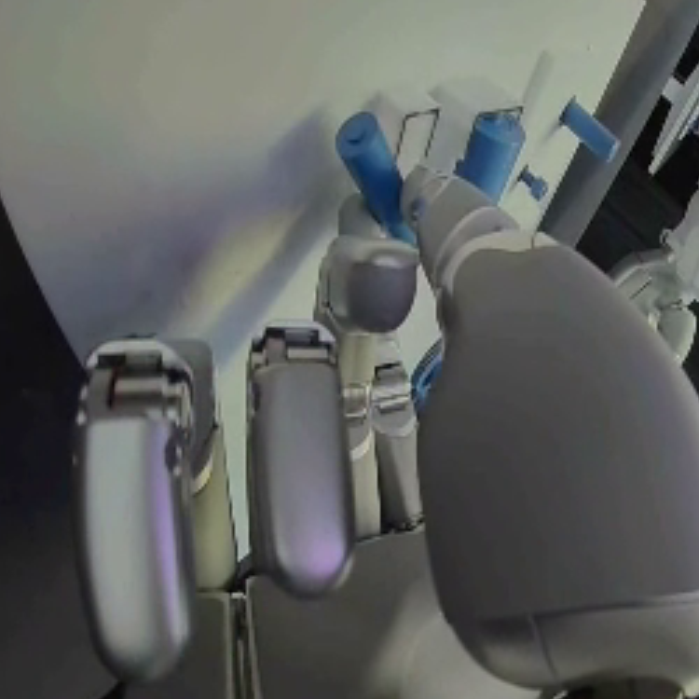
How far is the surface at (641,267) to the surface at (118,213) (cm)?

47.8

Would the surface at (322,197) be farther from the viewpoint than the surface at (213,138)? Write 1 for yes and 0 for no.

1

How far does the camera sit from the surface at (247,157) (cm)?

10.5

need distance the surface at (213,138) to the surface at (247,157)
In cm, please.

1.3

